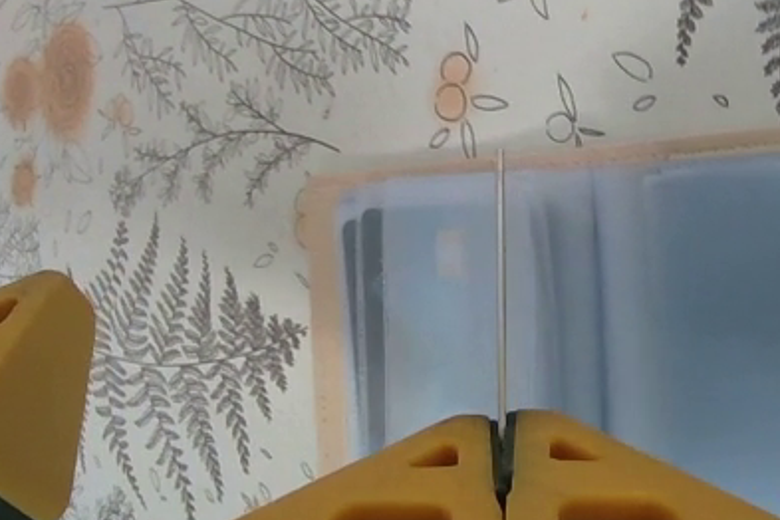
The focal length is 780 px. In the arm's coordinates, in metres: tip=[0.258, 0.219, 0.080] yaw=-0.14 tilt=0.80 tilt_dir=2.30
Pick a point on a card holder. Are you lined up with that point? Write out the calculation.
Card holder: at (757, 352)
Where the gripper would land, going straight down: (722, 361)
Error right in the picture ≈ 0.007 m
Error up in the picture ≈ 0.002 m
Picture right, in the arm's axes = (cos(yaw), sin(yaw)) = (cos(-0.14), sin(-0.14)) = (0.990, -0.140)
Picture up, in the arm's axes = (-sin(yaw), cos(yaw)) = (0.140, 0.990)
Move = error right × picture right + error up × picture up = 0.007 × (0.990, -0.140) + 0.002 × (0.140, 0.990) = (0.007, 0.001) m
Target = tip + move = (0.258, 0.219) + (0.007, 0.001) = (0.265, 0.220) m
Distance to move = √(0.007² + 0.001²) = 0.007 m
Lined up (within 0.02 m)? 0.007 < 0.02, so yes
